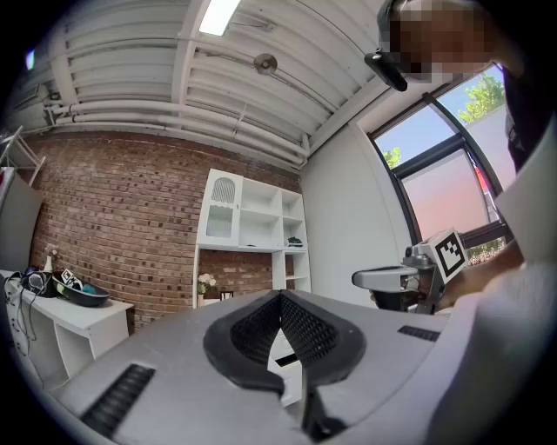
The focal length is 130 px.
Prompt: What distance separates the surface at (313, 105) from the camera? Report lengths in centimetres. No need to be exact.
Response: 146

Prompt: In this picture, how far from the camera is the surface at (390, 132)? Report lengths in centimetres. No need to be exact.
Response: 125

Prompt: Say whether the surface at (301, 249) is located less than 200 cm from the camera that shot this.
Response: Yes

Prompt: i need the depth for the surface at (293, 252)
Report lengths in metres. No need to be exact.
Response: 1.33

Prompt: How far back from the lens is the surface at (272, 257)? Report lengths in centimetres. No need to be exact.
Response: 139

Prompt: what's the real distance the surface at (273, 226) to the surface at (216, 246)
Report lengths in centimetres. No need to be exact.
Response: 64

